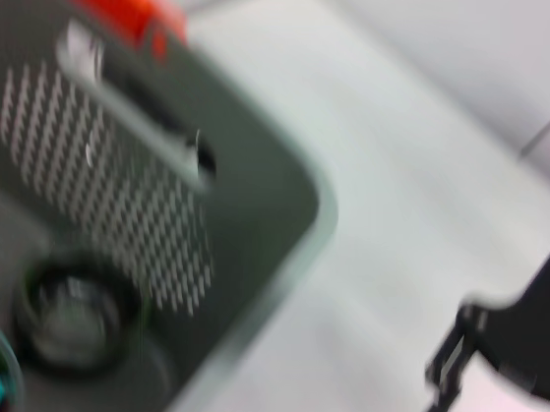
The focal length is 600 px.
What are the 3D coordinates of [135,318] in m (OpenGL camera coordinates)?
(-0.089, -0.072, -0.379)

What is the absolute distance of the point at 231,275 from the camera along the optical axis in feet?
1.112

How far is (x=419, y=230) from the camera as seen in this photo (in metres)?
0.598

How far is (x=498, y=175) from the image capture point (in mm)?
729

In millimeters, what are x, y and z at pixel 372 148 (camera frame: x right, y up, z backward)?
(105, 62, -653)

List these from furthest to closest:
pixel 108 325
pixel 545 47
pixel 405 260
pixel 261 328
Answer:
pixel 545 47 → pixel 405 260 → pixel 108 325 → pixel 261 328

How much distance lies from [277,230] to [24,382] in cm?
18.2

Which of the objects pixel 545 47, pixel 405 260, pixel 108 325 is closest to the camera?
pixel 108 325

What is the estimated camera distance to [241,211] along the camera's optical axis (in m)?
0.317

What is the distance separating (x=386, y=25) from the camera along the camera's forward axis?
2.693 feet

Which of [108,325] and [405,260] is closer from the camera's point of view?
[108,325]

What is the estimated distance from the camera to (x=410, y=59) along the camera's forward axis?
2.719 feet

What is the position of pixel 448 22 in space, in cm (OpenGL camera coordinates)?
(22.0, 23.4, -78.1)

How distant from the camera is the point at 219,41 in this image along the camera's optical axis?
65.8 cm

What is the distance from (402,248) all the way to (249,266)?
0.280 metres

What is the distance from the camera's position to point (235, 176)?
0.309 metres

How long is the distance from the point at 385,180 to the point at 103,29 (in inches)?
14.98

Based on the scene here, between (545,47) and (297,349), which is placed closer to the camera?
(297,349)

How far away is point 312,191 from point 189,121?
0.265ft

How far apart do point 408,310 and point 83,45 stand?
34.3cm

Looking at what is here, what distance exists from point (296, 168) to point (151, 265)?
0.465ft

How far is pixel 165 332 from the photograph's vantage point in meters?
0.394

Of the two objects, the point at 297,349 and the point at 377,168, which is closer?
the point at 297,349
